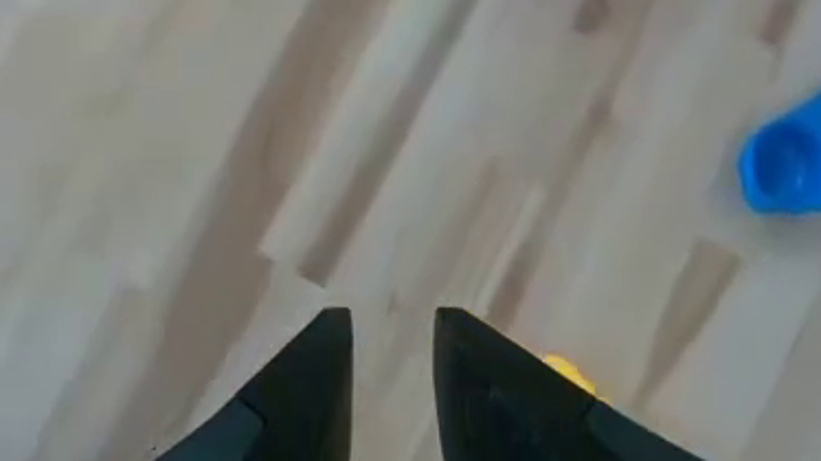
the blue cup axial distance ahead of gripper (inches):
12.1
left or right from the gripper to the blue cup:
right
